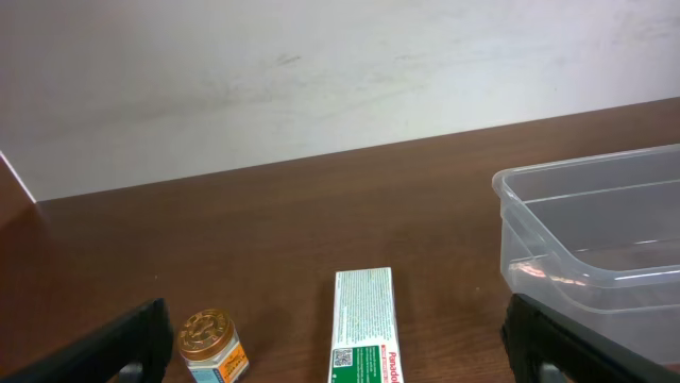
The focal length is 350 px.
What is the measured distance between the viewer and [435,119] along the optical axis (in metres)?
0.61

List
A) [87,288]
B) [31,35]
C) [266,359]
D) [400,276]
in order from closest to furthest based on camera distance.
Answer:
1. [266,359]
2. [400,276]
3. [87,288]
4. [31,35]

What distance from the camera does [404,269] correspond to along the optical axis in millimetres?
348

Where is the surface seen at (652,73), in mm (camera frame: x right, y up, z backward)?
(546, 208, -598)

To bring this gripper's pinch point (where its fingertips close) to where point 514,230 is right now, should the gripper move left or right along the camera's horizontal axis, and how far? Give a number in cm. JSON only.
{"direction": "right", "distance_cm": 13.2}

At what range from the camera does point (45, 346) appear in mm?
331

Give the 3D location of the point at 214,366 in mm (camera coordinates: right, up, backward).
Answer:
(-90, -122, -241)

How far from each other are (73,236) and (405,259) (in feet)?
1.60

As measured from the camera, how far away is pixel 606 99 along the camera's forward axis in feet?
2.02

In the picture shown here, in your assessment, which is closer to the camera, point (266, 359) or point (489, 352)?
point (489, 352)

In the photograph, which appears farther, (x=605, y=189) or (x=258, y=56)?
(x=258, y=56)

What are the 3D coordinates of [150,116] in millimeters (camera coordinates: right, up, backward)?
(-324, 130, -582)

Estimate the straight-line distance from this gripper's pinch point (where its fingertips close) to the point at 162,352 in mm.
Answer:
48

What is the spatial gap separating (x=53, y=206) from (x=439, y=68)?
0.72m

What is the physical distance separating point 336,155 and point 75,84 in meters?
0.44

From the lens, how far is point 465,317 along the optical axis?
0.29 m

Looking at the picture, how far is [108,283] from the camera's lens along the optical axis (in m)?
0.40

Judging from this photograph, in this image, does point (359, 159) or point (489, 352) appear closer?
point (489, 352)

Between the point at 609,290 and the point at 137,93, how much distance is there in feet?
2.13

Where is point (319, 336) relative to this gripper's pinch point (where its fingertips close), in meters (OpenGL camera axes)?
(-0.018, -0.089, -0.198)

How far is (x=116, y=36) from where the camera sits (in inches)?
20.52

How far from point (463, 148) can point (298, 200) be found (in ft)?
0.95

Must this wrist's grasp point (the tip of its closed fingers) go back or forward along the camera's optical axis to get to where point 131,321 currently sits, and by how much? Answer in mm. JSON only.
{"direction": "back", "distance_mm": 17}

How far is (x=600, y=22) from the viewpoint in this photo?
0.55 metres

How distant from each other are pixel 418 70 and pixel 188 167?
44.1 cm

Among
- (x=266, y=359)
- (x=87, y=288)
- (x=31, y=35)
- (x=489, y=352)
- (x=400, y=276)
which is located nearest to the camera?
(x=489, y=352)

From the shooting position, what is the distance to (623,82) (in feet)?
1.98
